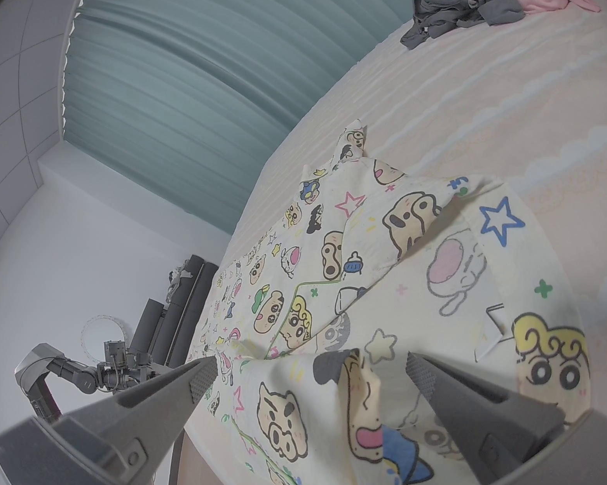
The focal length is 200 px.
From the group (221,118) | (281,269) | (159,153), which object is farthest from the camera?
(159,153)

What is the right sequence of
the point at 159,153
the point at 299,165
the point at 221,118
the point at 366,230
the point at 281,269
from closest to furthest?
the point at 366,230 → the point at 281,269 → the point at 299,165 → the point at 221,118 → the point at 159,153

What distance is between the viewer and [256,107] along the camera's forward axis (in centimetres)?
135.3

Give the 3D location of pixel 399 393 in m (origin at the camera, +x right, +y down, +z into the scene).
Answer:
(0.048, 0.074, 0.078)

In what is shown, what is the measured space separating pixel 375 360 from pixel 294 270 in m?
0.151

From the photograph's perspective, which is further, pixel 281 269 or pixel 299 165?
pixel 299 165

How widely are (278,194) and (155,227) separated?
2.179 meters

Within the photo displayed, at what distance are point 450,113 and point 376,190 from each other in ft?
0.399

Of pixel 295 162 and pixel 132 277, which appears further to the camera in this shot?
pixel 132 277

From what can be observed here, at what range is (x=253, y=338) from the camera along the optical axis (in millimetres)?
228

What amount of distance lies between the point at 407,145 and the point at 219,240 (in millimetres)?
2532

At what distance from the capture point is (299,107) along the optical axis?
132.1cm

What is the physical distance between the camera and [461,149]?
4.99 inches

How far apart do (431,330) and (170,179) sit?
2.494 metres

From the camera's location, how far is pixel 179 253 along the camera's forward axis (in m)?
2.138

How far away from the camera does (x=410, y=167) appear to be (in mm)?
169

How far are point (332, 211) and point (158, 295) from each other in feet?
8.004

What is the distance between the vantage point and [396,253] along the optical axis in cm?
12.3

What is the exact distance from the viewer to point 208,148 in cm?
165.3

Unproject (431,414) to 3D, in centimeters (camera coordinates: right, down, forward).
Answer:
(5.8, 7.6, 6.1)

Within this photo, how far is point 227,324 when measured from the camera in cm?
33.3

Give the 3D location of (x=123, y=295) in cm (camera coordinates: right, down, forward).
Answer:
(-192.4, 52.3, 165.2)
